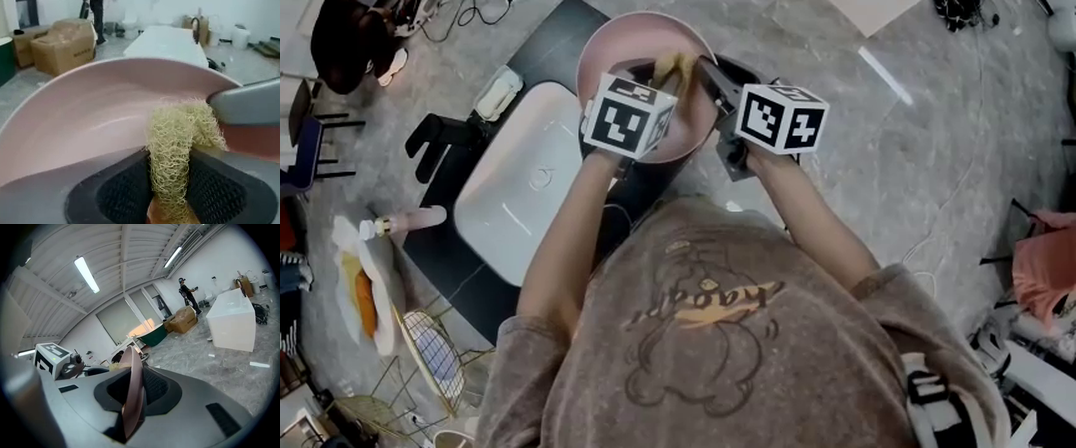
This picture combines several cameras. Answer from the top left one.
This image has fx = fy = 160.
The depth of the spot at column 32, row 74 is 6.8 feet.
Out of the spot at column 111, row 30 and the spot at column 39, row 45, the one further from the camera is the spot at column 111, row 30.
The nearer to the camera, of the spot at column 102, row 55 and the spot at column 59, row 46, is the spot at column 59, row 46.
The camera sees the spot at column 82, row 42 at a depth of 7.0 feet.
